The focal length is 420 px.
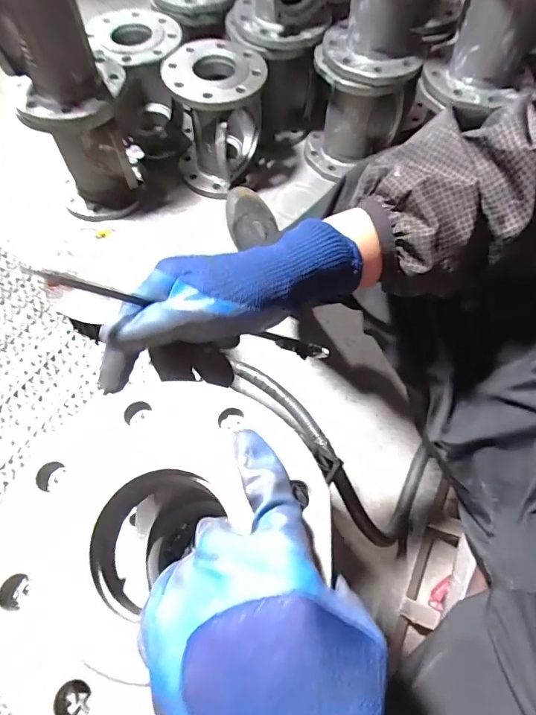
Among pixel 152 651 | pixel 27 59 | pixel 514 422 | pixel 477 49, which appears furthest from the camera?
pixel 477 49

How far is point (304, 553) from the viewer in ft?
0.67

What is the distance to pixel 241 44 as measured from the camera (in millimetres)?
821

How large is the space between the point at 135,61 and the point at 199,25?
0.15 meters

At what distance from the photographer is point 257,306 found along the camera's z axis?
0.26 metres

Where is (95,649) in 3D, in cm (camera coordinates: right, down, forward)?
(-8.7, 14.6, 21.1)

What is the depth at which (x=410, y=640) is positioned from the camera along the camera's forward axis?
57.9 centimetres

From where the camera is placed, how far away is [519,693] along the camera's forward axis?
27.6 cm

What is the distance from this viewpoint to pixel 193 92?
765 millimetres

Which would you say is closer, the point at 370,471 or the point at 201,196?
the point at 370,471

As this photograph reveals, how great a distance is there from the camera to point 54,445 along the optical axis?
489 mm

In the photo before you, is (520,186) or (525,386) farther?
(525,386)

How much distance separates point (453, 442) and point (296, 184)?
0.80 metres

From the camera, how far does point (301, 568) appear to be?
19.7 cm

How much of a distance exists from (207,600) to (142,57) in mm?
934

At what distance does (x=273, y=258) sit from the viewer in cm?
27.4

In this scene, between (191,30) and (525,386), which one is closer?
(525,386)

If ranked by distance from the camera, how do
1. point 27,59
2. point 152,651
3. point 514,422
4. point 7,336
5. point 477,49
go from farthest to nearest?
1. point 477,49
2. point 27,59
3. point 7,336
4. point 514,422
5. point 152,651

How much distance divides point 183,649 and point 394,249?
251 mm

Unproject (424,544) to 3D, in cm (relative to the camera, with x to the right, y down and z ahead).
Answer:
(22.9, 27.2, 61.3)

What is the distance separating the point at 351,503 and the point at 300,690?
39.8 centimetres

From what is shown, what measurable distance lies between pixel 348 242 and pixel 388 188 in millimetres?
43

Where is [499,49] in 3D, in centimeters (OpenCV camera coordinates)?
(38.0, -50.4, 68.8)
